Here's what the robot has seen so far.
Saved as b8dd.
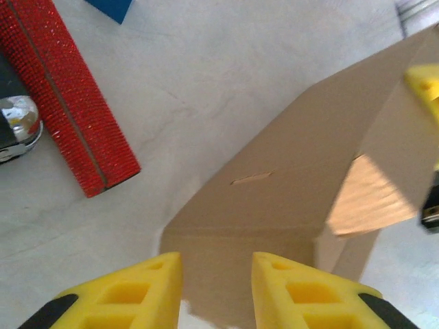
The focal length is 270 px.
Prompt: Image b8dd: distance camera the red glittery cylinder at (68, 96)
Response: 15.2 centimetres.

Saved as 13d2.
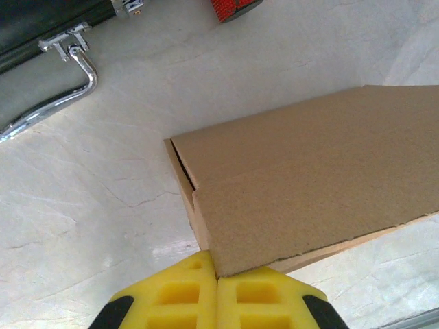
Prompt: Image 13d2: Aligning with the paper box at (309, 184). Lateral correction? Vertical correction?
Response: 3.7 centimetres right, 1.8 centimetres up.

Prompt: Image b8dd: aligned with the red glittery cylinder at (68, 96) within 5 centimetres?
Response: No.

